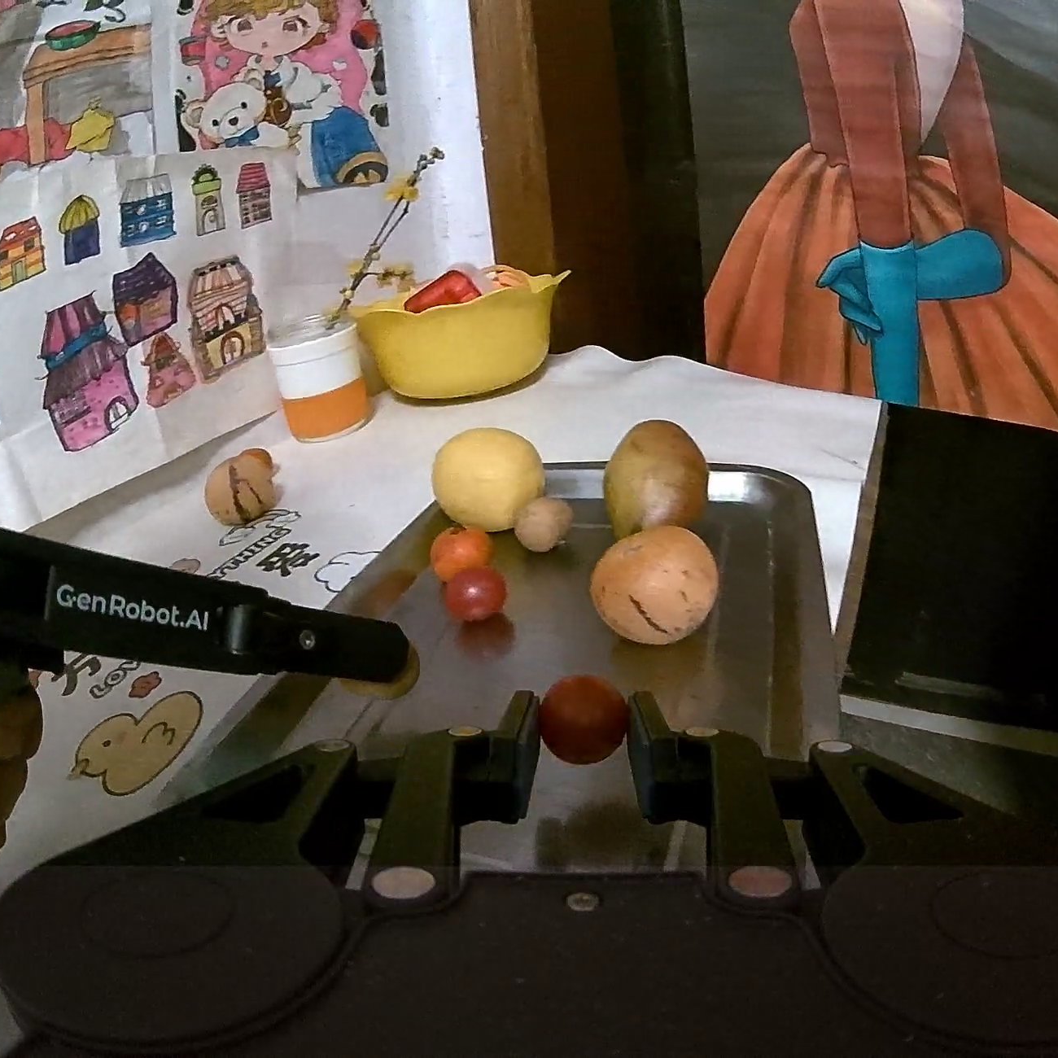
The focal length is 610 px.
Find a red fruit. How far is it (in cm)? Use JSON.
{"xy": [583, 710], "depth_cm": 13.2}
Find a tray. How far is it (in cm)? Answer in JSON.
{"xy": [754, 674], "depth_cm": 20.5}
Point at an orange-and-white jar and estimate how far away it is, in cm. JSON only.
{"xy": [316, 358], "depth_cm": 45.6}
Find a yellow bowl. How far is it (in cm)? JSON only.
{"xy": [474, 347], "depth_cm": 49.7}
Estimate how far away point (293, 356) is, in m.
0.449
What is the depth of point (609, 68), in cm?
61.0
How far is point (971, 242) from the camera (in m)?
0.567
